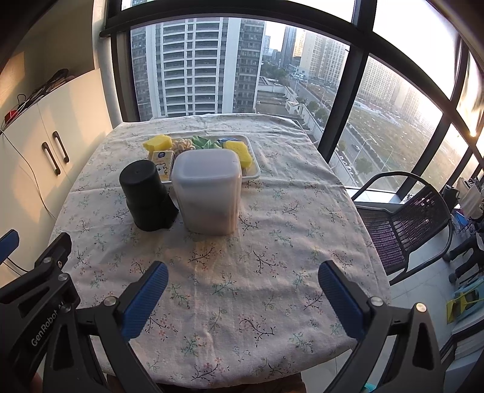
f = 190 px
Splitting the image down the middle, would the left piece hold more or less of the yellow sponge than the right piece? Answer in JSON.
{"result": "more"}
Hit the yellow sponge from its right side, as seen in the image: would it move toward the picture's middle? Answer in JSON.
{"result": "no"}
